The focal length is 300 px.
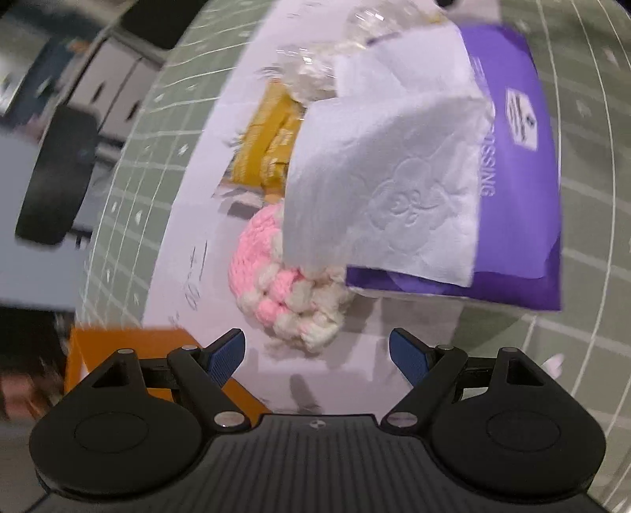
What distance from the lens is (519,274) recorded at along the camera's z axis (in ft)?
0.260

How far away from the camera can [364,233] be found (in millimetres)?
93

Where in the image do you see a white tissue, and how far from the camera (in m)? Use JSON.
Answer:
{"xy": [390, 186], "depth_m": 0.087}

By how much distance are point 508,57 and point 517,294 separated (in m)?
0.095

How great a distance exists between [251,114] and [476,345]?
0.860ft

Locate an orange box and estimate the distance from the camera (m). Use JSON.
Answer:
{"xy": [131, 343], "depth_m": 0.175}

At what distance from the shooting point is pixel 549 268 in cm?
7.4

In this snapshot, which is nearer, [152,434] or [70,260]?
[152,434]

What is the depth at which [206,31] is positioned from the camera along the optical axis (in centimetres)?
33.8

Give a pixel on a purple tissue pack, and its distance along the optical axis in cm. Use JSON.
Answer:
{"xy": [516, 189], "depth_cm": 7.7}

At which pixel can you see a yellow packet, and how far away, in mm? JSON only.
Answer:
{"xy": [272, 146], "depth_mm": 192}

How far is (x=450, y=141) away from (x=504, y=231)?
0.111 feet

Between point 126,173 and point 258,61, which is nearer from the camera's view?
point 258,61

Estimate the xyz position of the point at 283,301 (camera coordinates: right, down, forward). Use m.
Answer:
(-0.018, 0.021, 0.163)

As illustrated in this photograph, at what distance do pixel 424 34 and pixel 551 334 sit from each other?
16.9 centimetres

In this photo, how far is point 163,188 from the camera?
0.292 metres

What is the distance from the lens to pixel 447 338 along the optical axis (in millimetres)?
154

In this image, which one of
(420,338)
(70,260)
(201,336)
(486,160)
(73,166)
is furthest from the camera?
(70,260)

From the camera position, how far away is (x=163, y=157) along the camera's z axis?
0.304m

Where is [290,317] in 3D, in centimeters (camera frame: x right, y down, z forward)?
(-1.5, 3.0, 16.1)

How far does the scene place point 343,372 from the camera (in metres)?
0.176
